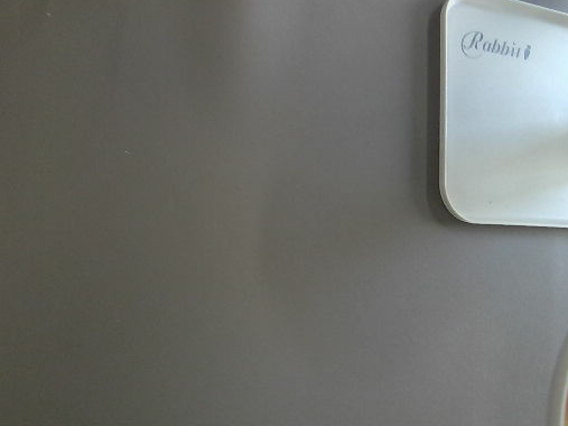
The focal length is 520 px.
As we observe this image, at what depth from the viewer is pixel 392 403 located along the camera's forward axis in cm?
43.8

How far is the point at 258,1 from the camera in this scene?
16.19 inches

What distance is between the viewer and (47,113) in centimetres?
35.3

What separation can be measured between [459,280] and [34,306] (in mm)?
344

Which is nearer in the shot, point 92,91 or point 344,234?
point 92,91

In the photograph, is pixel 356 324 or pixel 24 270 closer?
pixel 24 270

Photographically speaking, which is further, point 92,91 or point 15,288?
point 92,91

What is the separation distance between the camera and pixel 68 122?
0.357 metres

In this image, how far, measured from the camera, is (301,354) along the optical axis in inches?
16.15

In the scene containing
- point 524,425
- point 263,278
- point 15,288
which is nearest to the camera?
point 15,288

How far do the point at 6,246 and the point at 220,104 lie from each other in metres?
0.174

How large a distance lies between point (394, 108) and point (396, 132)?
0.86 inches

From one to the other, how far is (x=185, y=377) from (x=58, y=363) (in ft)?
0.275

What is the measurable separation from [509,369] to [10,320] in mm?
419

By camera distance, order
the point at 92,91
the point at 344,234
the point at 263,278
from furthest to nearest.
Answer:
the point at 344,234 > the point at 263,278 > the point at 92,91

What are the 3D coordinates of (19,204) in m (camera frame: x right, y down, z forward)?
(-0.171, -0.006, 0.344)

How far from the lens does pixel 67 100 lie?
358 millimetres

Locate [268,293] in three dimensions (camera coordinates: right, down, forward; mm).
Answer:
(-12, 61, 403)

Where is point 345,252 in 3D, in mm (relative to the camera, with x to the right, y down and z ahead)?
(51, 33, 428)

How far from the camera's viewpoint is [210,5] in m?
0.396

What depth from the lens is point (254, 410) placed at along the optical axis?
394 millimetres

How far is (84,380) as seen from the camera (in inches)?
13.93

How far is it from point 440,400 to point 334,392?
106mm
